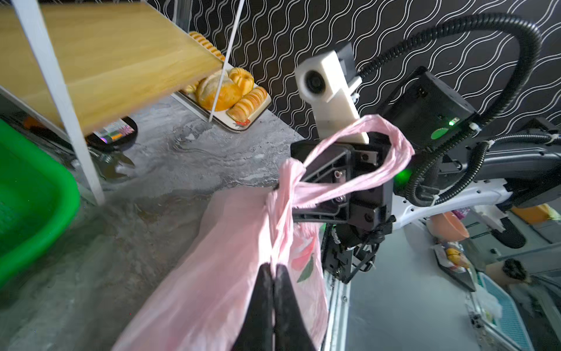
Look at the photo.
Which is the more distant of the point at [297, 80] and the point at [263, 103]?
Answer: The point at [263, 103].
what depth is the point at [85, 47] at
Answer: ~0.268 m.
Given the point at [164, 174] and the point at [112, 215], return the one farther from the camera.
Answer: The point at [164, 174].
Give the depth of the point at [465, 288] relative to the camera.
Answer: ~0.633 m.
